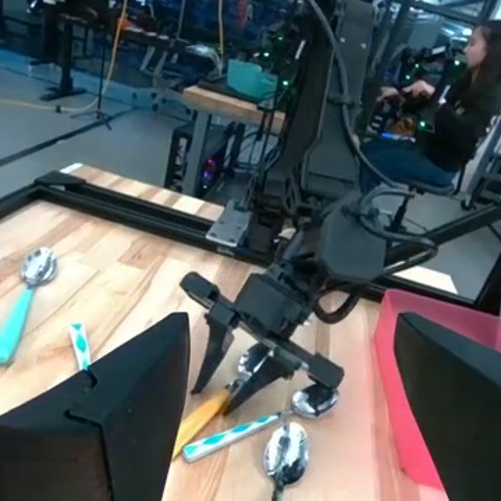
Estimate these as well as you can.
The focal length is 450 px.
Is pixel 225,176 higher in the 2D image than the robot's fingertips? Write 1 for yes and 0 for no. 1.
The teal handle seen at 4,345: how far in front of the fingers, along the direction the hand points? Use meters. Roughly 0.272 m ahead of the tips.
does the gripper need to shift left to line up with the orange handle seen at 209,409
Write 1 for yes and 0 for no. 1
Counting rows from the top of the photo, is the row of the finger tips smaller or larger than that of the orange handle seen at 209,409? The row number is smaller for the finger tips.
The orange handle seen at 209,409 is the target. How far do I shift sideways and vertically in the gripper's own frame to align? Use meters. The alignment correction needed for the orange handle seen at 209,409 in the tool frame is 0.052 m to the left and 0.228 m down.
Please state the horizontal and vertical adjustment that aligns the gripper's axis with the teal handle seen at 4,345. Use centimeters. To line the gripper up with the teal handle seen at 4,345 in its own frame, it should move 24.6 cm to the left and 17.0 cm down.
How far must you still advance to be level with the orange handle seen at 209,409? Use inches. 10.0 in in the pointing direction.
